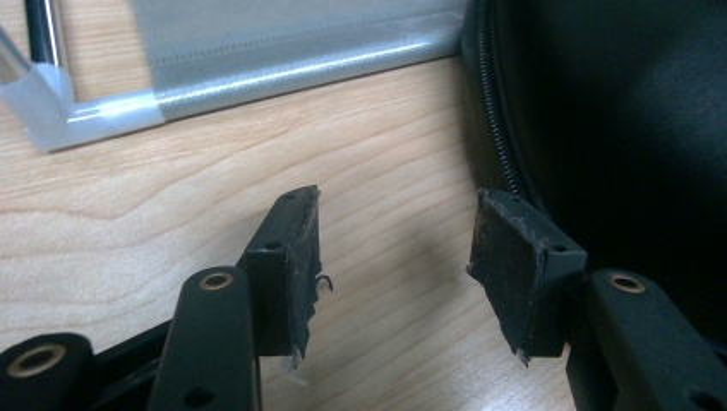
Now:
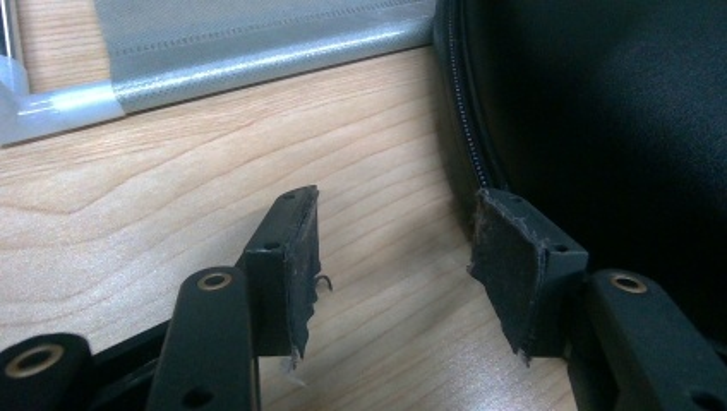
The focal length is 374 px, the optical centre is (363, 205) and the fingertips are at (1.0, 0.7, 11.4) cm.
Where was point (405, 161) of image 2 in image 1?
[436, 171]
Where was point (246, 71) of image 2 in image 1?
[281, 80]
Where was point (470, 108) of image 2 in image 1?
[501, 121]
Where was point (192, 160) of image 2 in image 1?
[230, 167]
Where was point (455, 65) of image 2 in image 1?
[486, 78]
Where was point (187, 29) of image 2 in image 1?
[223, 39]
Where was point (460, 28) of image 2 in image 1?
[490, 41]
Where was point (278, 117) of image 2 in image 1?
[312, 125]
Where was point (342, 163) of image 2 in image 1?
[375, 172]
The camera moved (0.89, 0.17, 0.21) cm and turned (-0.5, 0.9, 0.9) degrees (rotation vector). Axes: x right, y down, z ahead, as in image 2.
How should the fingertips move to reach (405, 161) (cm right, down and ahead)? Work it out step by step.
In image 1: (436, 171)
Lens distortion: small
Without the rotation = (436, 171) rotated by (0.5, -0.9, -0.9) degrees = (429, 167)
Shift in x = 429 - 405 = 24 px
Pixels from centre = 429 - 363 = 66 px
Depth = (focal length * move right - pixels from centre * move ahead) / shift = (374 * 0.89 - 66 * 0.21) / 24 = (332.86 - 13.86) / 24 = 319 / 24 = 13.3 cm
Right of the camera = (x - centre x) * depth / focal length = (405 - 363) * 13.3 / 374 = 1.5 cm
Down from the camera = (y - centre y) * depth / focal length = (161 - 205) * 13.3 / 374 = -1.6 cm
From the fingertips = (right, down, depth) - fingertips = (1.5, -1.6, 13.3) - (1.0, 0.7, 11.4) = (0.5, -2.3, 1.9) cm
Between the fingers? no
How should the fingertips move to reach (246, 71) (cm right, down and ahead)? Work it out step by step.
In image 1: (281, 80)
Lens distortion: small
Without the rotation = (281, 80) rotated by (0.5, -0.9, -0.9) degrees = (273, 77)
Shift in x = 273 - 246 = 27 px
Pixels from centre = 273 - 363 = -90 px
Depth = (focal length * move right - pixels from centre * move ahead) / shift = (374 * 0.89 - (-90) * 0.21) / 27 = (332.86 - (-18.9)) / 27 = 351.76 / 27 = 13.0 cm
Right of the camera = (x - centre x) * depth / focal length = (246 - 363) * 13.0 / 374 = -4.1 cm
Down from the camera = (y - centre y) * depth / focal length = (71 - 205) * 13.0 / 374 = -4.7 cm
From the fingertips = (right, down, depth) - fingertips = (-4.1, -4.7, 13.0) - (1.0, 0.7, 11.4) = (-5.1, -5.4, 1.6) cm
Between the fingers? no
